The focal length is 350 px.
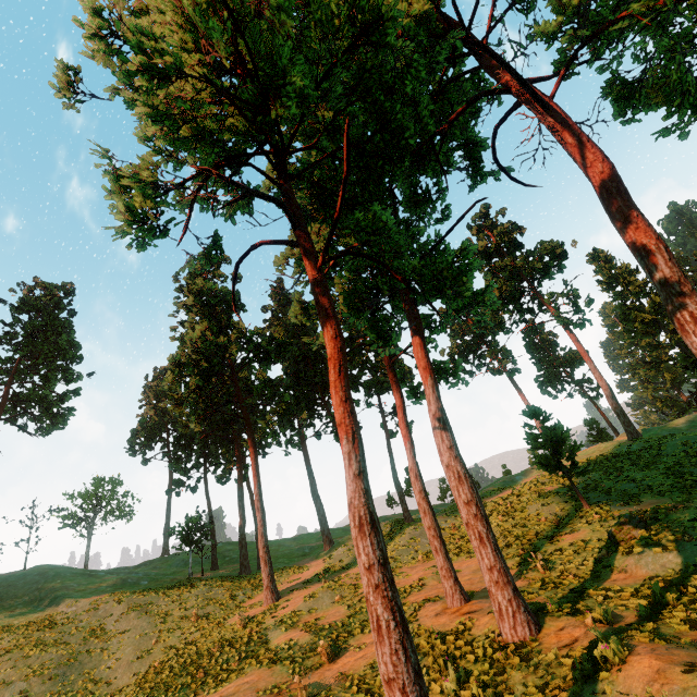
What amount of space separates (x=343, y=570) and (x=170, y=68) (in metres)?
30.8

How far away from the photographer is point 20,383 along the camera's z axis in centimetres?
4250

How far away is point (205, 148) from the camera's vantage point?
6879mm

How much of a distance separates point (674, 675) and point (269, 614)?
20.8 m

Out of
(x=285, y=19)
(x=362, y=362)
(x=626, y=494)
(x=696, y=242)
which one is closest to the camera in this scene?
(x=285, y=19)

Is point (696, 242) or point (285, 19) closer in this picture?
point (285, 19)

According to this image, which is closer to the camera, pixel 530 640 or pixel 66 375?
pixel 530 640

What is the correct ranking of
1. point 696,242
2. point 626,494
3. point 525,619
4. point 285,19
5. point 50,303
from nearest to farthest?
point 285,19
point 525,619
point 626,494
point 50,303
point 696,242

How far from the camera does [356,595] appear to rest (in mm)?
18984

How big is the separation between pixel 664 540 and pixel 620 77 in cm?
1485

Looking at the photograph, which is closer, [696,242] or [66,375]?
[66,375]

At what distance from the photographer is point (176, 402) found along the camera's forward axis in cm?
2833

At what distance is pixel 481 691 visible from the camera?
26.7 feet

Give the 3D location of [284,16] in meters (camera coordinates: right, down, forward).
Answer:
(-1.03, -5.38, 5.65)

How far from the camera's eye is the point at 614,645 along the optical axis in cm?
687

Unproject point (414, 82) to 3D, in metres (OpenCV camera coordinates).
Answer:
(2.32, -9.36, 12.25)

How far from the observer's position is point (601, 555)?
1377cm

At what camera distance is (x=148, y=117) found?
6.54 meters

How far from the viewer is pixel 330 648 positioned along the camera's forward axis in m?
13.6

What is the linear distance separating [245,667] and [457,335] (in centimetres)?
4180

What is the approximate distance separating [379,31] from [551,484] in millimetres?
29101

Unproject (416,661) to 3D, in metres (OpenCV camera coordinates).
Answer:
(1.00, 4.61, 5.13)

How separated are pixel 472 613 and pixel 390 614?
29.7 ft
